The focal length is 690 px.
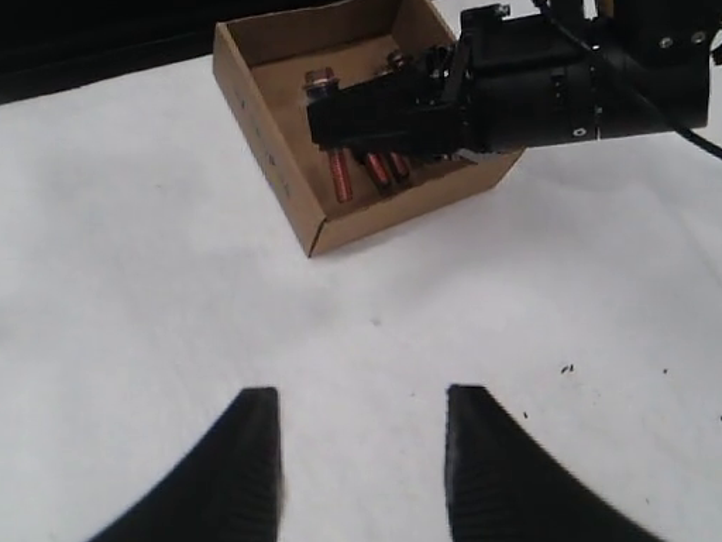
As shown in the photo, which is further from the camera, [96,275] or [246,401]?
[96,275]

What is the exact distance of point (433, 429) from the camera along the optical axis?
408 millimetres

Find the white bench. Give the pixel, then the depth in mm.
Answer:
(74,294), 392 mm

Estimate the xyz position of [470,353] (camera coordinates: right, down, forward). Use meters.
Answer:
(0.067, 0.051, 0.432)

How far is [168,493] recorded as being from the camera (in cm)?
8.4

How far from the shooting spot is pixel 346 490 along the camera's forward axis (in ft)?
1.256

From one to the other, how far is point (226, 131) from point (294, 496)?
231 millimetres

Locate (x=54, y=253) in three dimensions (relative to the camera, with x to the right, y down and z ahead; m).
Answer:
(-0.175, -0.010, 0.398)

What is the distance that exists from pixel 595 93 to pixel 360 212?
0.485 feet

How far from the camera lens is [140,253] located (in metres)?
0.409

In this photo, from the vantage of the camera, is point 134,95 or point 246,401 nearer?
point 246,401

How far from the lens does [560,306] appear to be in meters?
0.461

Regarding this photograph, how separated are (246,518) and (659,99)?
26.2 cm

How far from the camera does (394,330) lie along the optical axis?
426 millimetres

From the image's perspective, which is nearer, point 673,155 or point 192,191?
point 192,191

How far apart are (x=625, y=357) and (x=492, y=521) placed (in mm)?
399

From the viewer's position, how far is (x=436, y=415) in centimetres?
41.1

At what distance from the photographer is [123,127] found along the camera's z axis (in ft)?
1.440
